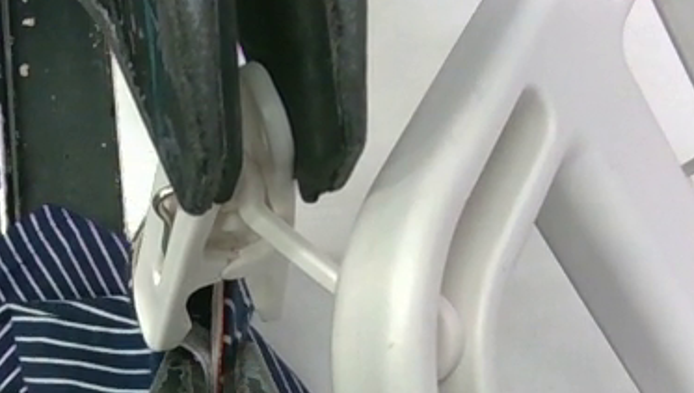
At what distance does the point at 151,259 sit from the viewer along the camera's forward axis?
12.3 cm

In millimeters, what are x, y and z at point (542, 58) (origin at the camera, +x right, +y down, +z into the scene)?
(26, -18, 116)

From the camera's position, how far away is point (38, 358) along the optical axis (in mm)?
274

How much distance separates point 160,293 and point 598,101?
0.071 meters

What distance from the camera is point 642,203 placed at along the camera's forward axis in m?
0.132

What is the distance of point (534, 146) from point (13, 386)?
0.759 feet

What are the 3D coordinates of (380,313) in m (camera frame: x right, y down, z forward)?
(0.004, 0.014, 0.093)

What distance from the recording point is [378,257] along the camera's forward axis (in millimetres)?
96

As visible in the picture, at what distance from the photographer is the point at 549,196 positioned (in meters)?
0.124

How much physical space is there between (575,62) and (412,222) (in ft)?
0.137

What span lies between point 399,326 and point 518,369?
24.0 cm

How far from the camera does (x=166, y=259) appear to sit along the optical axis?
118 mm

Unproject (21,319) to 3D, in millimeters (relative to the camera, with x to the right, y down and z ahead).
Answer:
(-119, 45, 278)

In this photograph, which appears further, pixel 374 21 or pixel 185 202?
pixel 374 21

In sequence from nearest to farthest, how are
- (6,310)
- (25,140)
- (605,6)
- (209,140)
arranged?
(209,140), (605,6), (6,310), (25,140)

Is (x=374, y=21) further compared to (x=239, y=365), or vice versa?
(x=374, y=21)

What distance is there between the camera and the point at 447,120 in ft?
0.347

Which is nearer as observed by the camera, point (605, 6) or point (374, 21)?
point (605, 6)

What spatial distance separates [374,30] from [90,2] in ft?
0.823

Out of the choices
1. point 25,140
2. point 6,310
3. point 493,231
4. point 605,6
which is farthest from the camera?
point 25,140

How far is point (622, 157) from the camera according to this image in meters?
0.129

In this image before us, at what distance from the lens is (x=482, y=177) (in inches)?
4.37

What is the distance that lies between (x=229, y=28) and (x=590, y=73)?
0.063 m
